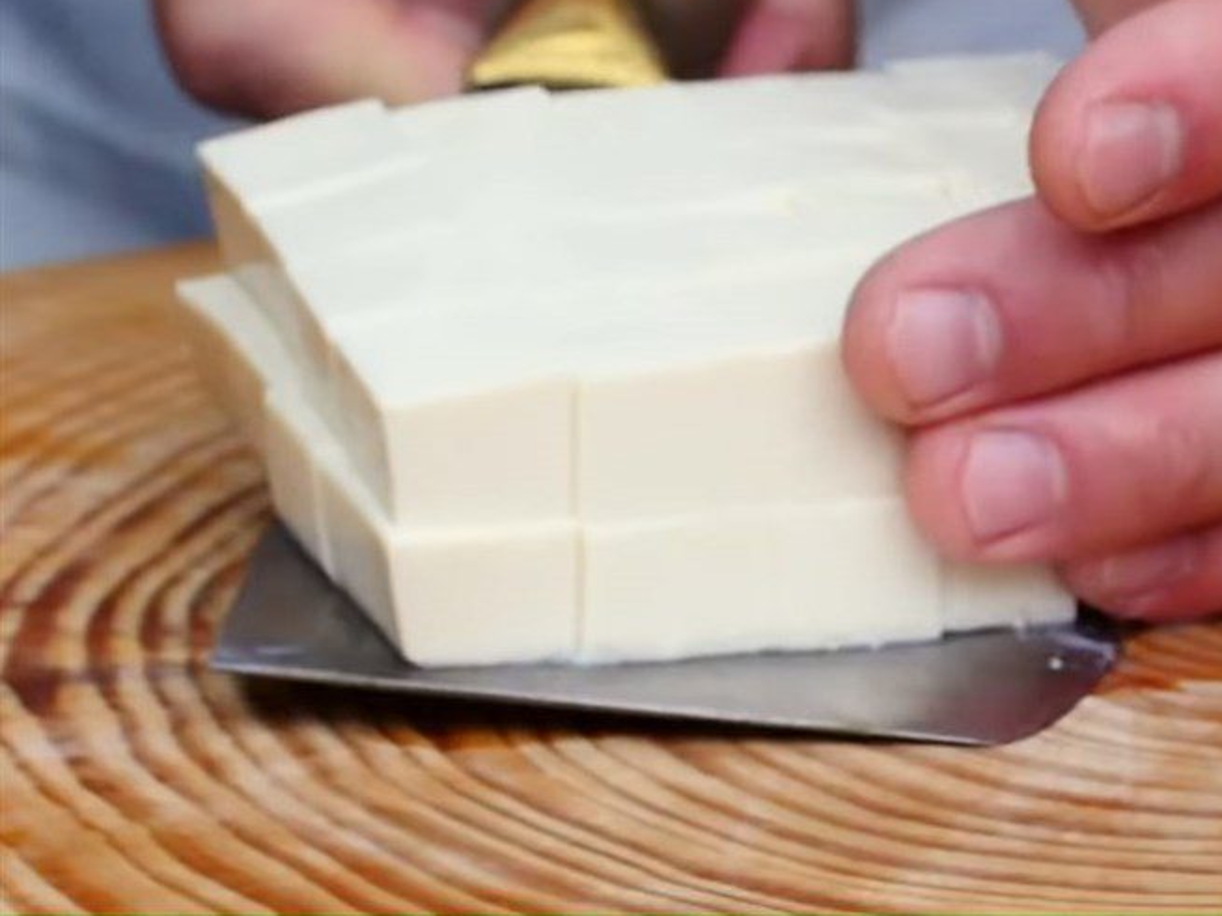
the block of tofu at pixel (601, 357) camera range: 440 millimeters
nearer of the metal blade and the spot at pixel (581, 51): The metal blade
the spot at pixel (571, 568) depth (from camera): 444 millimeters
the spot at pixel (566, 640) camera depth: 447 millimeters
